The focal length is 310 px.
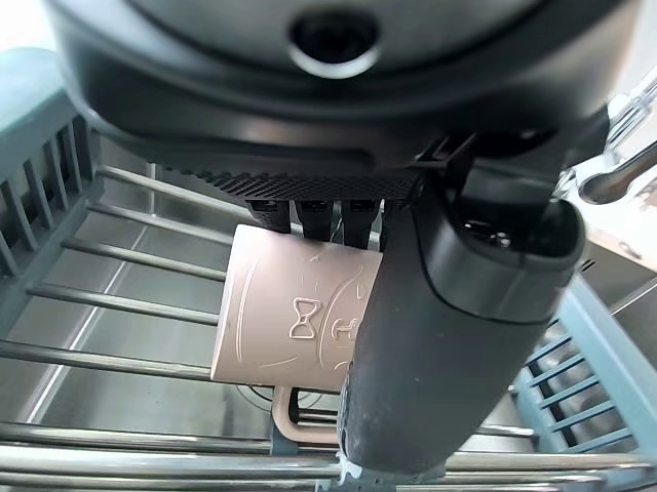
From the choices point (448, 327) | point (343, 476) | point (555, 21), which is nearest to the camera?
point (555, 21)

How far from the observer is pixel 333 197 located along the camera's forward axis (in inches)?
3.49

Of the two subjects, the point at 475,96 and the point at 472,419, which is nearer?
the point at 475,96

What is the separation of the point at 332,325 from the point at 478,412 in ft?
0.180

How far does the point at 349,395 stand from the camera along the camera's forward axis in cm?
9.6

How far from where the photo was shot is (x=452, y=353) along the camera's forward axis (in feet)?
0.221

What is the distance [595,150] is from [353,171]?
4.8cm

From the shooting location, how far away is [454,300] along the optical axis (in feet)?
0.201

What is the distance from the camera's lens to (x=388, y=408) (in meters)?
0.083

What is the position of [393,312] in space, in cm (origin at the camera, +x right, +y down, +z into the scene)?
(1.1, 1.2, 7.1)

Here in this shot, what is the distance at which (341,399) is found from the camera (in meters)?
0.104

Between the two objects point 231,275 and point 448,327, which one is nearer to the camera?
point 448,327

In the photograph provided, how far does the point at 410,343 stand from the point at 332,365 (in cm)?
5.2

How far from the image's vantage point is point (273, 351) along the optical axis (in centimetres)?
11.2

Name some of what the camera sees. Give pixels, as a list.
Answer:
- pale pink mug (293, 313)

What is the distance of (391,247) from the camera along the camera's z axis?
0.238 ft

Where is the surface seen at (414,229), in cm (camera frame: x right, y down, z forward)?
(1.5, -0.6, 6.6)

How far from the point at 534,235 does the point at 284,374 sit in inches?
3.64
